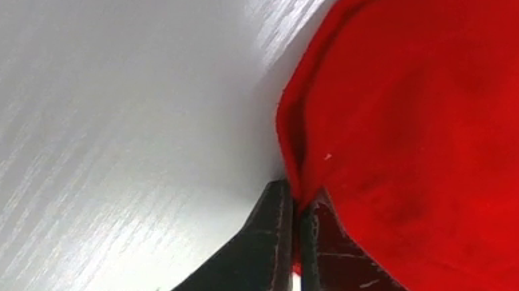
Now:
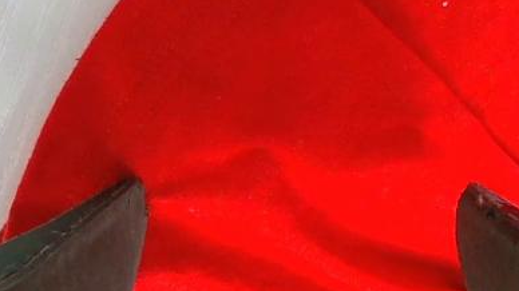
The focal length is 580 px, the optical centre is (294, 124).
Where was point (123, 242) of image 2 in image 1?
on the gripper
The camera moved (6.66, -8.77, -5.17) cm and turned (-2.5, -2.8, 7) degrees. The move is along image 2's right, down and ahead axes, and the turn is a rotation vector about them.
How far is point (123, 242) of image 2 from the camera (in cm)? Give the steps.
In image 1: it moves with the camera, so can't triangulate
Depth ≈ 13.3 cm
